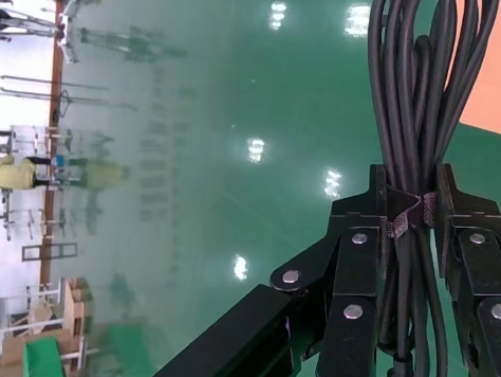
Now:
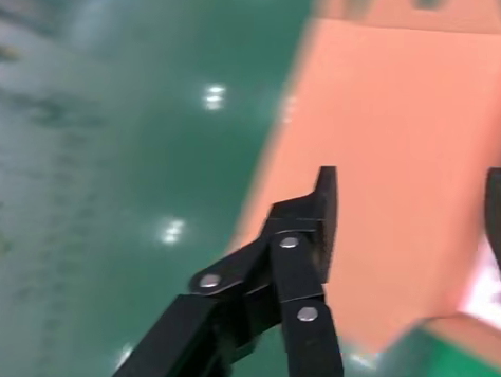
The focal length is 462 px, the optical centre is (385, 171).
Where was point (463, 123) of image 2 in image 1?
out of view
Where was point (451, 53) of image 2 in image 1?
out of view
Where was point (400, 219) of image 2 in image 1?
out of view
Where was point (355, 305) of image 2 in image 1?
out of view
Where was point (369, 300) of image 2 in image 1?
out of view
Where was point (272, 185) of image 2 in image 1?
hidden
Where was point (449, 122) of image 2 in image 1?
out of view
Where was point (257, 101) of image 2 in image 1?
out of view
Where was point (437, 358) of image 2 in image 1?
out of view
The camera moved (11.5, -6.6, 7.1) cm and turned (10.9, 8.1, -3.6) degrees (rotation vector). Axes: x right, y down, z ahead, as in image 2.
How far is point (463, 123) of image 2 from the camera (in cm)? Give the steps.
Match in image 1: out of view, so can't triangulate
Depth by eye ≈ 34.7 cm
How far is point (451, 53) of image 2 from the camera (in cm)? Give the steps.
Match in image 1: out of view, so can't triangulate
Depth by eye ≈ 36.6 cm
